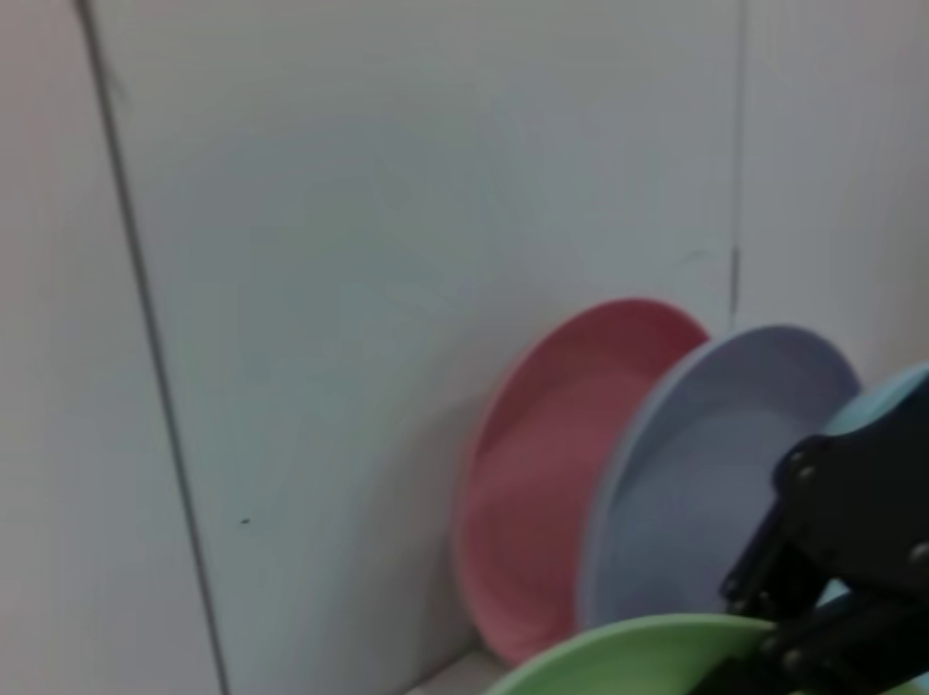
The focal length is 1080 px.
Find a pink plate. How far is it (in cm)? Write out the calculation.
Pixel: (567, 480)
Edge pixels: (479, 632), (630, 298)
Apparent span = √((630 − 479)² + (632 − 298)²) = 367 px
Actual span ≈ 17.7 cm
Depth = focal length × actual span ÷ apparent span = 1080 × 17.7 ÷ 367 = 52.1 cm
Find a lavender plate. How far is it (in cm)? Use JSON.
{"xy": [717, 480], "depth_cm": 52.1}
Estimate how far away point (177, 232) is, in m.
0.421
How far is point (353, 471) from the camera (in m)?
0.515
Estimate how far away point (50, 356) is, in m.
0.398
